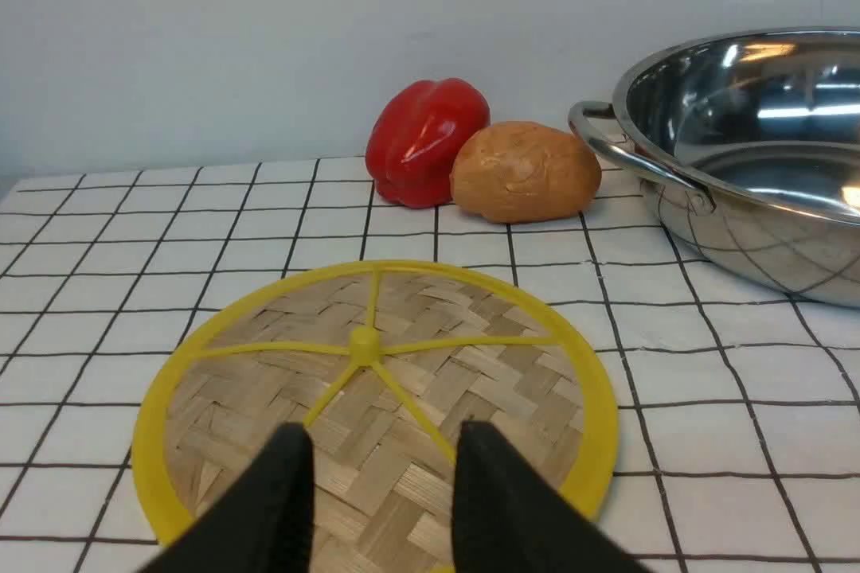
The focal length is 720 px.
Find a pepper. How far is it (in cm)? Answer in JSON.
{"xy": [435, 114], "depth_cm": 45.6}
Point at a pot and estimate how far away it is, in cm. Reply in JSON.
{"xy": [743, 108], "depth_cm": 48.7}
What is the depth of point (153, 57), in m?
0.519
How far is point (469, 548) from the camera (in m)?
0.104
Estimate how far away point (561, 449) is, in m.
0.291
